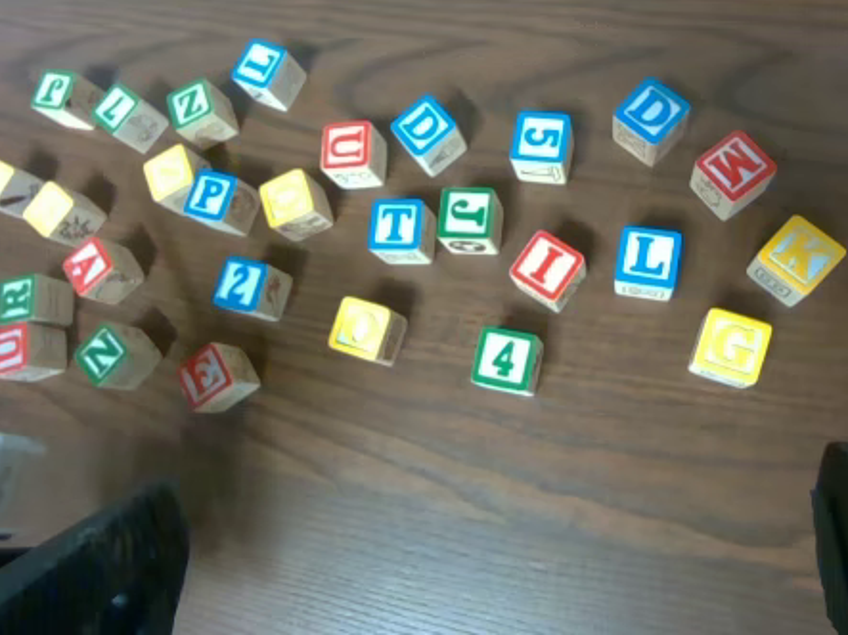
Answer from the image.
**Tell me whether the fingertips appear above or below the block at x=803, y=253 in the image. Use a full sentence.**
The fingertips appear below the block at x=803, y=253 in the image.

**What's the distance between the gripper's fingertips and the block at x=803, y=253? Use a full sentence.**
Distance from the claw tips to the block at x=803, y=253 is estimated at 265 millimetres.

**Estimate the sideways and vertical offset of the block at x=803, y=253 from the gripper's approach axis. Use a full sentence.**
Aligning the claw with the block at x=803, y=253 in gripper coordinates takes 156 millimetres right and 39 millimetres down.

